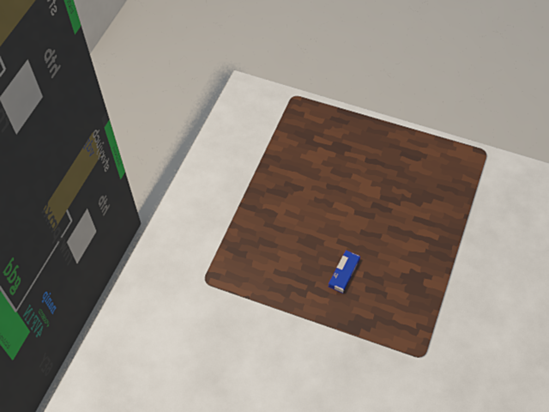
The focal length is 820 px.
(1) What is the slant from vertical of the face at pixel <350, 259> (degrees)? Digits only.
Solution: 90
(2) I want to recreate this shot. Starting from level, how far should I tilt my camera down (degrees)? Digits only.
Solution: 58
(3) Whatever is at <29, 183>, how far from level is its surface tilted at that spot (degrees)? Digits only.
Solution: 90
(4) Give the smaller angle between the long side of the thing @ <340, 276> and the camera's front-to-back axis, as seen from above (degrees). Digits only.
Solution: 28
